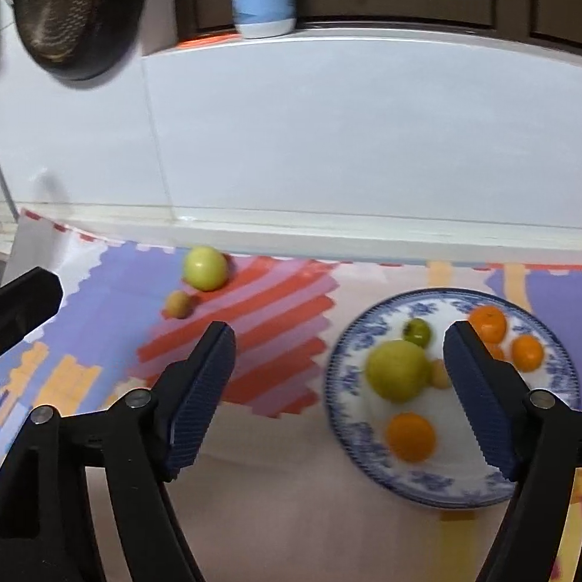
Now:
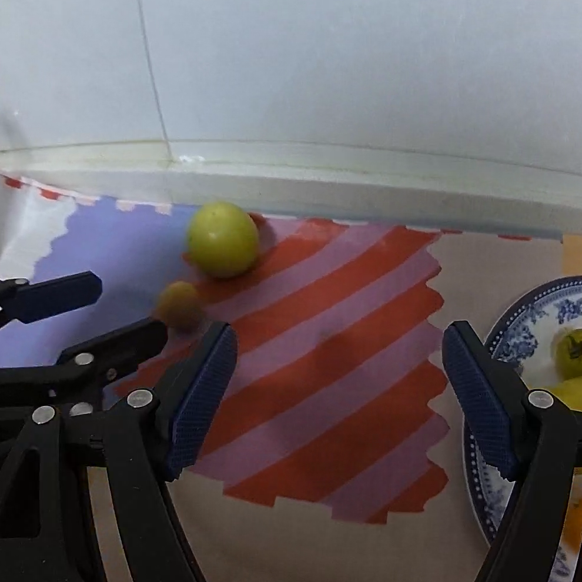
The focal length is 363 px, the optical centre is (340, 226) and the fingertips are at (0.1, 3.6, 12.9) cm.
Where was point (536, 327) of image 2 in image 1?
[390, 318]
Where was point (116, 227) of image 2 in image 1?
[136, 261]
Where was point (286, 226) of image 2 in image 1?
[244, 261]
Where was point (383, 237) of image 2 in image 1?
[302, 267]
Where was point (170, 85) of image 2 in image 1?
[173, 172]
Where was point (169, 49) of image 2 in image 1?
[171, 150]
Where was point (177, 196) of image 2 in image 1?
[178, 242]
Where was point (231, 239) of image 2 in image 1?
[210, 268]
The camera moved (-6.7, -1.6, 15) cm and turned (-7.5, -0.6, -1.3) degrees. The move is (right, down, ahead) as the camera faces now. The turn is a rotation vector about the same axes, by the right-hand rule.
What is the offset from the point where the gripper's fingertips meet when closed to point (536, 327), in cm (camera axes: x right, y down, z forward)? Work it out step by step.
Same point in image 1: (390, 318)
Lens distortion: too large to triangulate
Depth ≈ 18.5 cm
Right of the camera ≈ 11.5 cm
Down from the camera ≈ 5.9 cm
From the fingertips = (right, down, depth) - fingertips = (11.5, 5.9, 18.5) - (0.1, 3.6, 12.9) = (11.4, 2.3, 5.6) cm
Would the fingertips close on that exact spot? no
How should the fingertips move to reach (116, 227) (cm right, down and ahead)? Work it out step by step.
Same point in image 1: (136, 261)
Lens distortion: too large to triangulate
Depth ≈ 26.0 cm
Right of the camera ≈ -18.6 cm
Down from the camera ≈ 0.0 cm
From the fingertips = (right, down, depth) - fingertips = (-18.6, 0.0, 26.0) - (0.1, 3.6, 12.9) = (-18.7, -3.6, 13.1) cm
Would the fingertips close on that exact spot? no
